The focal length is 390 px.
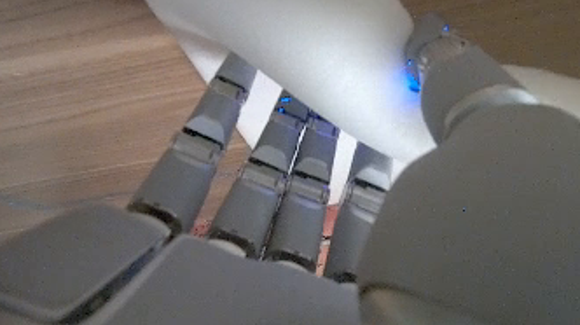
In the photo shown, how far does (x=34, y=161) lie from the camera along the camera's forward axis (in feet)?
1.128

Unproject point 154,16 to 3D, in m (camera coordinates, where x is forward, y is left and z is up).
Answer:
(0.197, 0.065, 0.065)

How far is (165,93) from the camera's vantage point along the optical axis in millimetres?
267

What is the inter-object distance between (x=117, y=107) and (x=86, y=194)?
0.218 metres

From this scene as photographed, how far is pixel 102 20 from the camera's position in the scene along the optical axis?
7.69 inches

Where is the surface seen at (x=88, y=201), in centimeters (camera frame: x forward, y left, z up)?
(48.1, 23.5, -4.4)

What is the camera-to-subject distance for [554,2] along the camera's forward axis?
0.224m

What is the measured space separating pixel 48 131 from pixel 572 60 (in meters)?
0.407

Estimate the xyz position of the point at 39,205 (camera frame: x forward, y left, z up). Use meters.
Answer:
(0.466, 0.281, -0.046)

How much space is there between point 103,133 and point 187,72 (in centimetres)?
11.0

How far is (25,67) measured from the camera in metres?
0.222

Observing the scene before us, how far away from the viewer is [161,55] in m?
0.228

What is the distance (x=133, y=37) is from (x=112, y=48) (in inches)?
0.59

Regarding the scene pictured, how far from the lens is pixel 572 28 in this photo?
25.4 cm

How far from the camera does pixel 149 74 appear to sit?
0.797 ft

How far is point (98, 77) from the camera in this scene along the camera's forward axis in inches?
9.46
